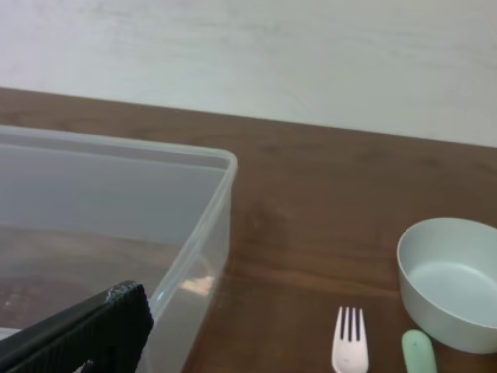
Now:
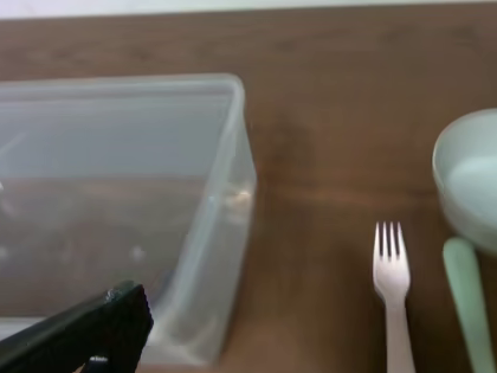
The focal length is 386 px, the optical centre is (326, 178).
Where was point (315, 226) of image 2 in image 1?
[279, 304]
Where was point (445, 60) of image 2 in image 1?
[410, 180]
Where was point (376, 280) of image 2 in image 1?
[335, 361]
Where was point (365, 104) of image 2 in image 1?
[337, 205]
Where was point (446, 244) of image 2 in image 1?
[405, 335]
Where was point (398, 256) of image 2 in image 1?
[358, 340]
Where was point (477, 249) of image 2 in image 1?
[434, 341]
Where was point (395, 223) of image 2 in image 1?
[358, 309]
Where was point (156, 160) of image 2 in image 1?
[133, 223]
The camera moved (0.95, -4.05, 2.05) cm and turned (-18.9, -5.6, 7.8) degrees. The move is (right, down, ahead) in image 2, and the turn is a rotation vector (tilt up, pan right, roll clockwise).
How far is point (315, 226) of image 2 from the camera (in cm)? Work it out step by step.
Match in image 1: (279, 304)
Lens distortion: small
With the camera's turn undone = (279, 304) rotated by (18.9, 5.6, -7.8) degrees = (327, 175)
Parallax in y = 175 - 226 = -51 px
Pixels from centre = 175 - 178 = -3 px
Depth = (focal length × move down - pixels from centre × move ahead) / parallax = (386 × (-4.05) - (-3) × 2.05) / (-51) = (-1563.3 - (-6.15)) / (-51) = -1557.15 / (-51) = 30.5 cm
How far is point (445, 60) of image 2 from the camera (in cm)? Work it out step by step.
Match in image 1: (410, 180)
Lens distortion: small
With the camera's turn undone = (410, 180) rotated by (18.9, 5.6, -7.8) degrees = (447, 31)
Parallax in y = 31 - 60 = -29 px
Pixels from centre = 31 - 178 = -147 px
Depth = (focal length × move down - pixels from centre × move ahead) / parallax = (386 × (-4.05) - (-147) × 2.05) / (-29) = (-1563.3 - (-301.35)) / (-29) = -1261.95 / (-29) = 43.5 cm
